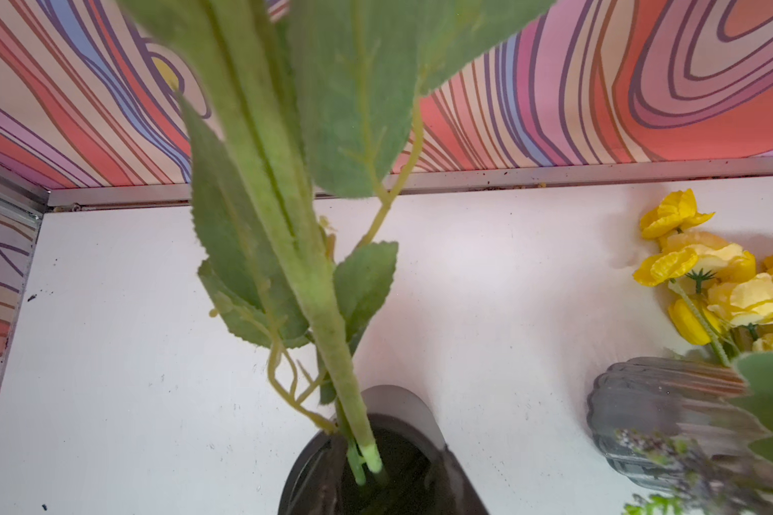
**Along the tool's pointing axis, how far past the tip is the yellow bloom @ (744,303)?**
185 mm along the approach axis.

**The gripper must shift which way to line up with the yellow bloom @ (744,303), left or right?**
Right.

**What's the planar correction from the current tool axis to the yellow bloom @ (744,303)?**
Move the gripper 305 mm right and 58 mm down.

